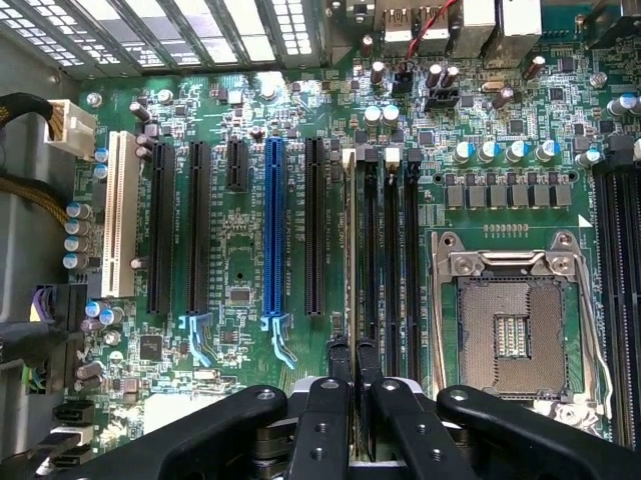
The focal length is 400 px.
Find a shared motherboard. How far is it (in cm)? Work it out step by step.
Location: (404, 205)
Edges: (69, 251), (597, 236)
Span in pixels = sqrt((597 - 69)^2 + (251 - 236)^2) = 528 px
Actual span ≈ 26.8 cm
Depth = focal length * actual span / span in pixels = 400 * 26.8 / 528 = 20.3 cm
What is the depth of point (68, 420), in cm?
19.9
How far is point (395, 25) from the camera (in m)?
0.194
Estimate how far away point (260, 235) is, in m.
0.206
